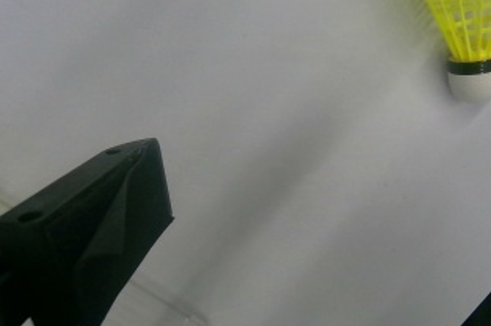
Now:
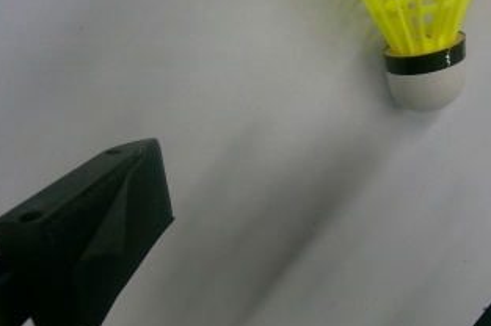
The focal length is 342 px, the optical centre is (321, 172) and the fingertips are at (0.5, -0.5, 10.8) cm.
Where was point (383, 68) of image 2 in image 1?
[446, 69]
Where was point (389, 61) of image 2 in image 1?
[451, 65]
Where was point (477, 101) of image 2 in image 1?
out of view
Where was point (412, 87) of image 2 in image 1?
[467, 84]
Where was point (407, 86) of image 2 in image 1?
[462, 84]
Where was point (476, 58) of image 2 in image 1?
out of view
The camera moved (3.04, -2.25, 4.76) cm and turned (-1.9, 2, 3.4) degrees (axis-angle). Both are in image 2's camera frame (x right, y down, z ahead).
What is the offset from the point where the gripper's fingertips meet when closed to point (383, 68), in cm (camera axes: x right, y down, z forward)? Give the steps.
Match in image 1: (446, 69)
Lens distortion: small
Without the rotation = (446, 69) rotated by (1.9, -2, -3.4) degrees = (427, 51)
Parallax in x = 427 - 383 = 44 px
Pixels from centre = 427 - 321 = 106 px
Depth = (focal length * move right - pixels from centre * move ahead) / parallax = (342 * 3.04 - 106 * 4.76) / 44 = (1039.68 - 504.56) / 44 = 535.12 / 44 = 12.2 cm
Right of the camera = (x - centre x) * depth / focal length = (383 - 321) * 12.2 / 342 = 2.2 cm
Down from the camera = (y - centre y) * depth / focal length = (68 - 172) * 12.2 / 342 = -3.7 cm
From the fingertips = (right, down, depth) - fingertips = (2.2, -3.7, 12.2) - (0.5, -0.5, 10.8) = (1.7, -3.2, 1.4) cm
If I closed now, would that point be between the fingertips? no
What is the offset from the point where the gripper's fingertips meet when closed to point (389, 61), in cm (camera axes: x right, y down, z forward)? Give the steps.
Match in image 1: (451, 65)
Lens distortion: small
Without the rotation = (451, 65) rotated by (1.9, -2, -3.4) degrees = (432, 47)
Parallax in x = 432 - 389 = 43 px
Pixels from centre = 432 - 321 = 111 px
Depth = (focal length * move right - pixels from centre * move ahead) / parallax = (342 * 3.04 - 111 * 4.76) / 43 = (1039.68 - 528.36) / 43 = 511.32 / 43 = 11.9 cm
Right of the camera = (x - centre x) * depth / focal length = (389 - 321) * 11.9 / 342 = 2.4 cm
Down from the camera = (y - centre y) * depth / focal length = (61 - 172) * 11.9 / 342 = -3.9 cm
From the fingertips = (right, down, depth) - fingertips = (2.4, -3.9, 11.9) - (0.5, -0.5, 10.8) = (1.9, -3.4, 1.1) cm
If I closed now, would that point be between the fingertips? no
